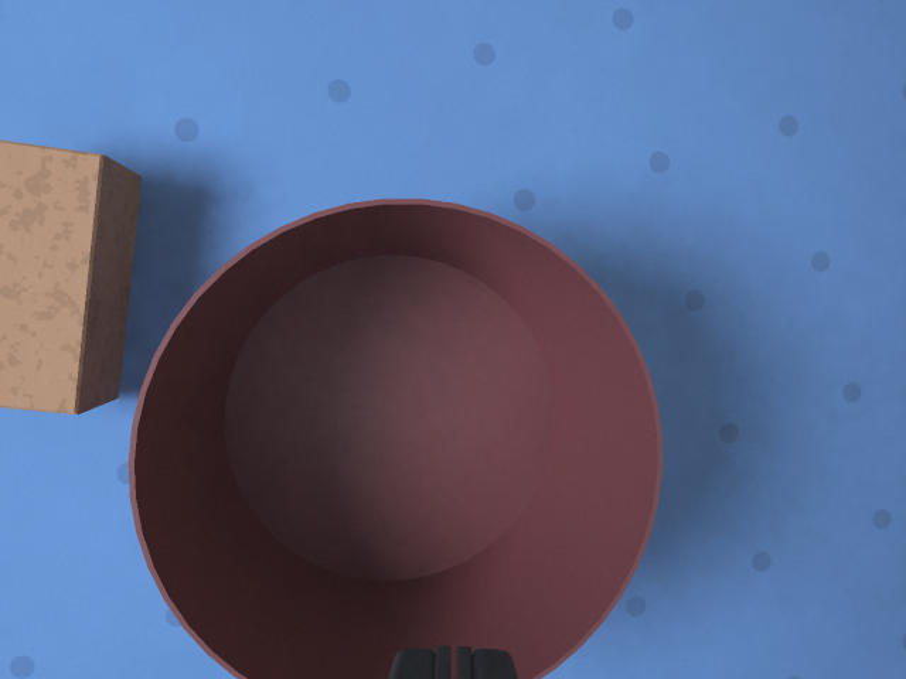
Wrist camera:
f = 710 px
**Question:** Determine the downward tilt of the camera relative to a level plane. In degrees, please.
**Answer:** roughly 82°

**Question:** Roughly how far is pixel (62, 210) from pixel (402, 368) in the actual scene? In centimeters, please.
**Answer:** roughly 11.4 centimeters

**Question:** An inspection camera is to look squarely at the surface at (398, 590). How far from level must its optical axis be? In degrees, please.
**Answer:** roughly 11°

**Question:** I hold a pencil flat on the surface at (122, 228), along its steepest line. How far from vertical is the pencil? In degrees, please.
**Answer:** roughly 0°

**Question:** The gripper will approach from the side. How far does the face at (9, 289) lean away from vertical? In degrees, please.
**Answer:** roughly 90°

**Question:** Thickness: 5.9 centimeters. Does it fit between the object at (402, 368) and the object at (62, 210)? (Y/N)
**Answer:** N

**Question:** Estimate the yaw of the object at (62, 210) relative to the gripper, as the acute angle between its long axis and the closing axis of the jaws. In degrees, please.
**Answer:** roughly 83°

